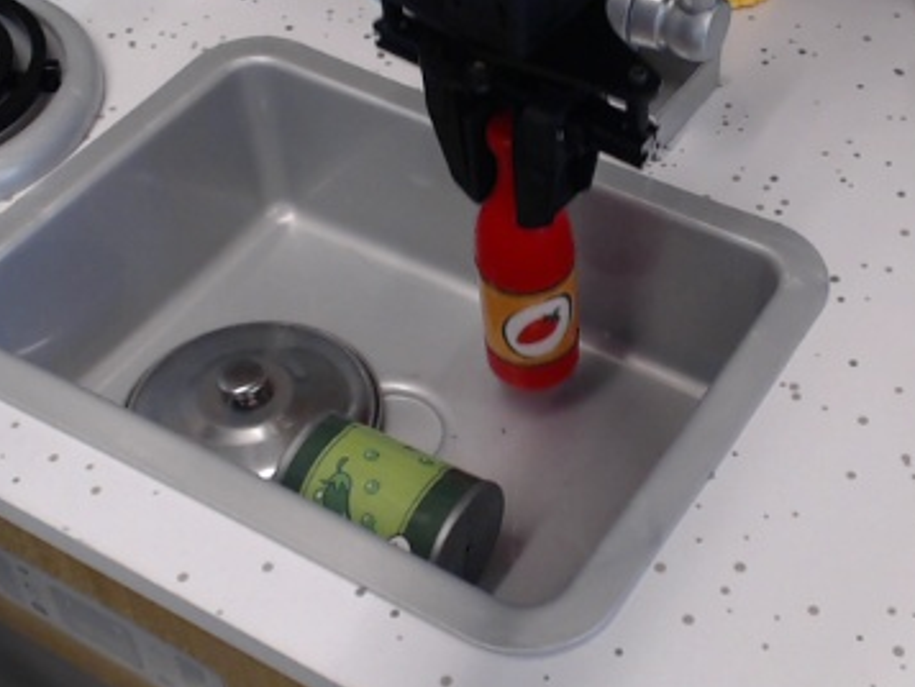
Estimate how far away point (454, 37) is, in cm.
44.7
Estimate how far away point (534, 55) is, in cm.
43.6
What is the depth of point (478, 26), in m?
0.44
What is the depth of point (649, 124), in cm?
44.2
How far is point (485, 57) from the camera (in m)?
0.44
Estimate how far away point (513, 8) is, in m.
0.42
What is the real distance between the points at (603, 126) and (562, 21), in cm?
3.2
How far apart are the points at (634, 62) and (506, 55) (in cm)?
3.6
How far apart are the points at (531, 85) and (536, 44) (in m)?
0.02
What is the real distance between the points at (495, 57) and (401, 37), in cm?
4.9
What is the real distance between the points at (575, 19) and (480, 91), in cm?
4.0
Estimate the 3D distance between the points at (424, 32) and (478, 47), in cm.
4.0
